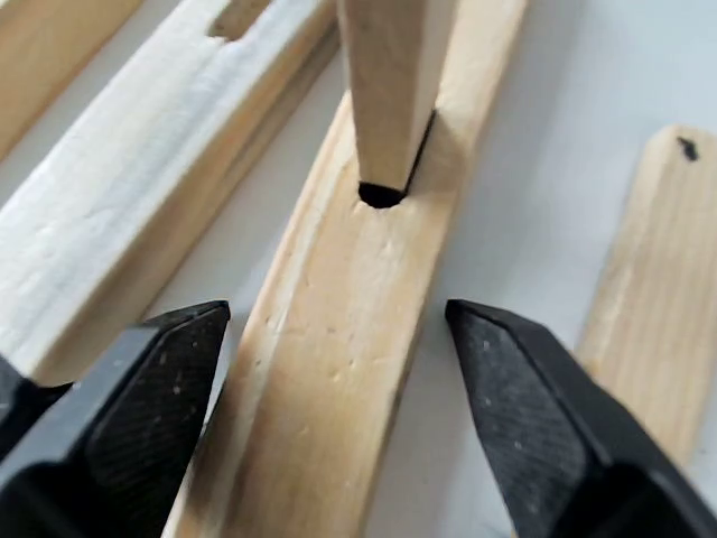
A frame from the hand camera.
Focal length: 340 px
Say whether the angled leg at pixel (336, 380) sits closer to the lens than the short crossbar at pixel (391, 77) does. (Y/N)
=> N
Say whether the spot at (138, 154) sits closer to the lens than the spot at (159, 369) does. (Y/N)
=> N
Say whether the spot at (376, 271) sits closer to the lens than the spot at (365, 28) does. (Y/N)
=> N
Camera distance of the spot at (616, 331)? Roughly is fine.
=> approximately 9 centimetres
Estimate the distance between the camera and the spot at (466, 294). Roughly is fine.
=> approximately 10 centimetres
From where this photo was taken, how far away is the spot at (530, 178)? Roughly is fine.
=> approximately 11 centimetres
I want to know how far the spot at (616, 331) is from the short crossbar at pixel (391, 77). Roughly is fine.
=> approximately 9 centimetres
